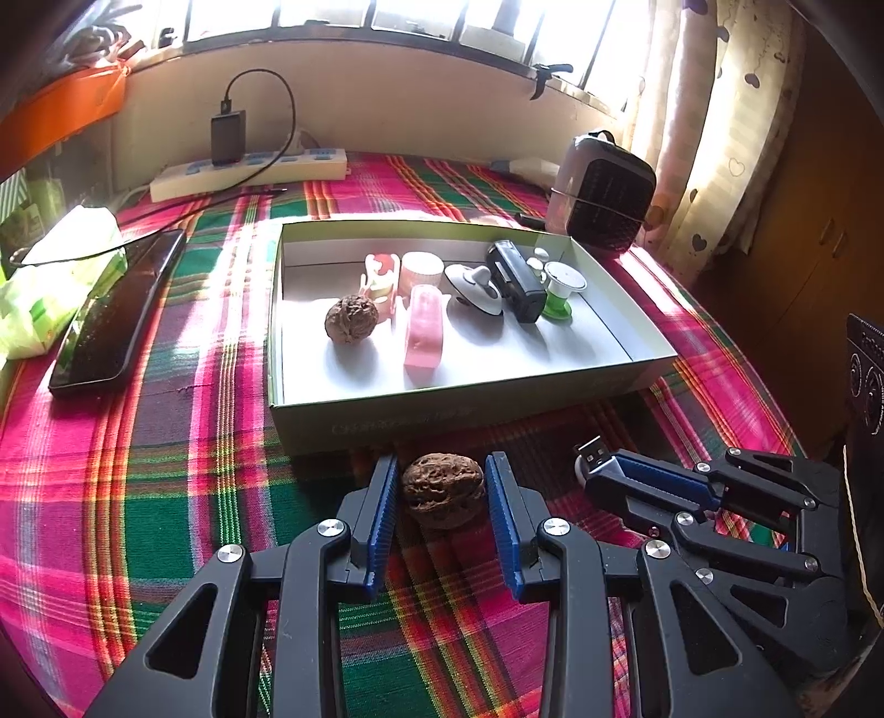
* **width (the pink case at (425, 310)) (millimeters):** 18
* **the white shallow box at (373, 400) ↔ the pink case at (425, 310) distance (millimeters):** 72
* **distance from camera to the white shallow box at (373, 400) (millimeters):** 119
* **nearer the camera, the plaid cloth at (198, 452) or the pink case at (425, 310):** plaid cloth
